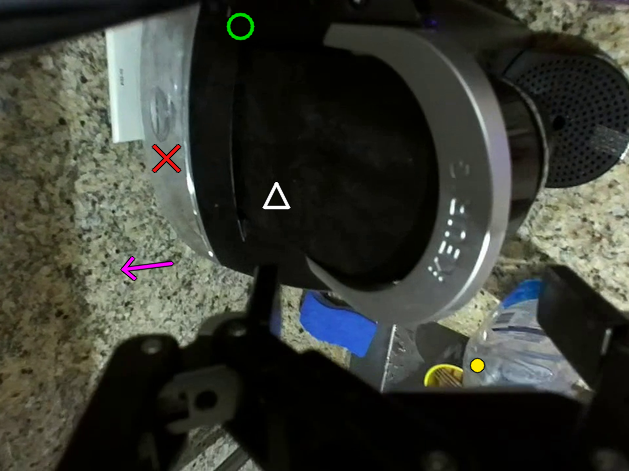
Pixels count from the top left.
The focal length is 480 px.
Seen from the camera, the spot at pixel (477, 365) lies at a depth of 46.0 centimeters.
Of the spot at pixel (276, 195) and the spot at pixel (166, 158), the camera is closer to the spot at pixel (276, 195).
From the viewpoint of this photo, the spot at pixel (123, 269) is 49.4 centimeters away.
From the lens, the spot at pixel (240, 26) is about 26.0 centimeters away.
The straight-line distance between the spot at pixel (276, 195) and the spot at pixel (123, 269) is 28.7 centimeters.
